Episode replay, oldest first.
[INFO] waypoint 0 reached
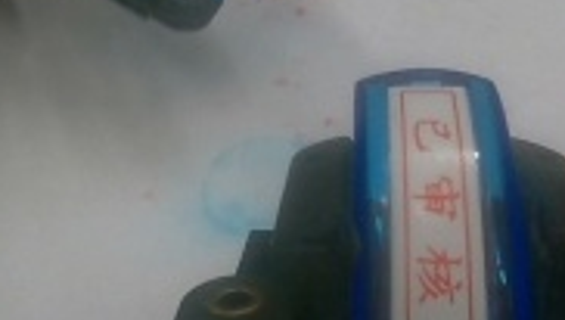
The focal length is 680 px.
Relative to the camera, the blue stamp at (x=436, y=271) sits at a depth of 8.2 cm.
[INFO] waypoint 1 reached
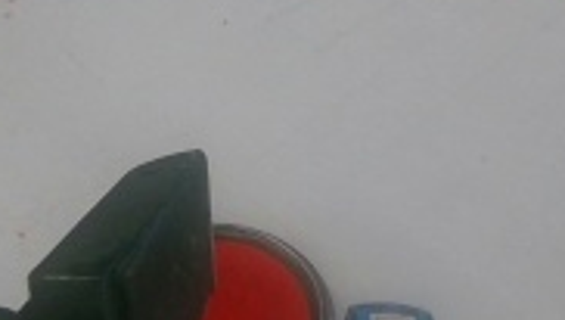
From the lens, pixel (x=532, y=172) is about 25.5 cm away.
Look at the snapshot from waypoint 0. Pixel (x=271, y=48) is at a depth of 28.7 cm.
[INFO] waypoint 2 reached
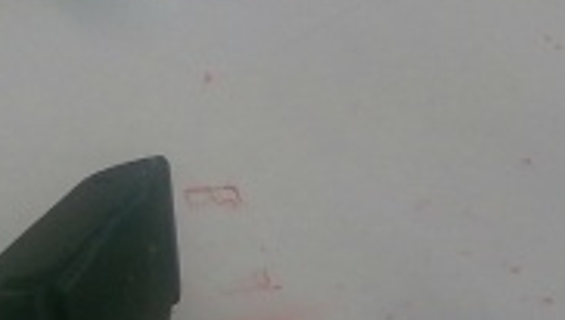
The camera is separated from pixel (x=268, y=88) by 20.7 cm.
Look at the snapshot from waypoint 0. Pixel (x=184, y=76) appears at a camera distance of 27.9 cm.
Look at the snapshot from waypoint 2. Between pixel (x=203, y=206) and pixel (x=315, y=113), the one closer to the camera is pixel (x=203, y=206).
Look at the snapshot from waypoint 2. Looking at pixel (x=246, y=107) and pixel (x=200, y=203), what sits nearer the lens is pixel (x=200, y=203).
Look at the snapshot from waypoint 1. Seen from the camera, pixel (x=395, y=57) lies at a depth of 30.1 cm.
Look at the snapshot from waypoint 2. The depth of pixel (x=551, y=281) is 17.3 cm.
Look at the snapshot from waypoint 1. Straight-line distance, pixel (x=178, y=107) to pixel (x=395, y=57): 9.9 cm.
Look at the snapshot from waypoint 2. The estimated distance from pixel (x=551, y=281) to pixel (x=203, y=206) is 9.3 cm.
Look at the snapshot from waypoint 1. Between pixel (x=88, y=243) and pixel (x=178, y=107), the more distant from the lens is pixel (x=178, y=107).
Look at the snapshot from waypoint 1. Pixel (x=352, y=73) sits 29.2 cm from the camera.
